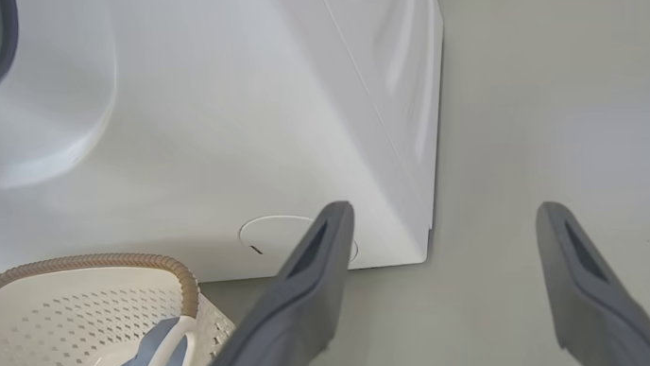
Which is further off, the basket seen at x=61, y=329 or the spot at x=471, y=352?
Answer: The basket seen at x=61, y=329
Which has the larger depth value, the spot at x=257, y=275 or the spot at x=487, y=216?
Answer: The spot at x=257, y=275
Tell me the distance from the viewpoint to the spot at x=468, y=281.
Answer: 42.6 cm
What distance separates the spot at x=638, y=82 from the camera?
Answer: 45.4 cm
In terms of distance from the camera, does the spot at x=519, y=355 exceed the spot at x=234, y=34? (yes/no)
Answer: Yes
